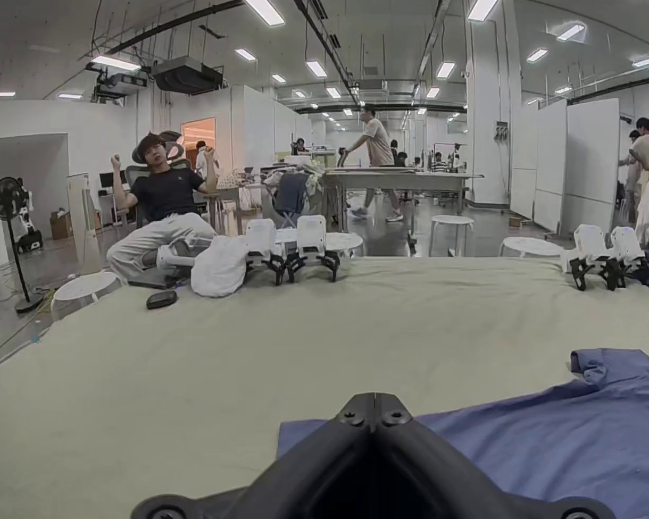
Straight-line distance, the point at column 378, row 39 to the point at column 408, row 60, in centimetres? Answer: Best guess: 94.4 cm.
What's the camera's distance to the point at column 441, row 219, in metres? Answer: 1.897 m.
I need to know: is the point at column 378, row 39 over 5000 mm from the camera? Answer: yes
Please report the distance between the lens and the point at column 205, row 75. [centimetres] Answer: I'd estimate 585.8 cm.
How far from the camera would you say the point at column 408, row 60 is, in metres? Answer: I'd estimate 6.390 m.
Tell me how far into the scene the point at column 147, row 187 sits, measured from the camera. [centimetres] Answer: 176.8 cm or so.
